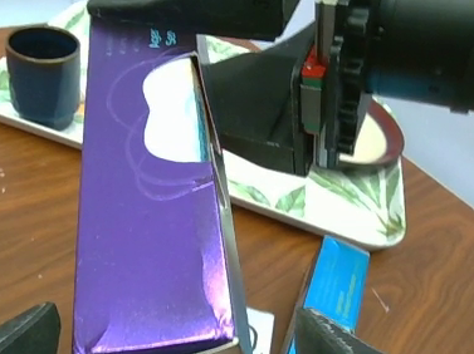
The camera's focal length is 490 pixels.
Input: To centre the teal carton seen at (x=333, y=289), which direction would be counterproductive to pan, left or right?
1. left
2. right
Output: 1
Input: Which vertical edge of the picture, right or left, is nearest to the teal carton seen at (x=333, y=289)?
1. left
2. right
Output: 2
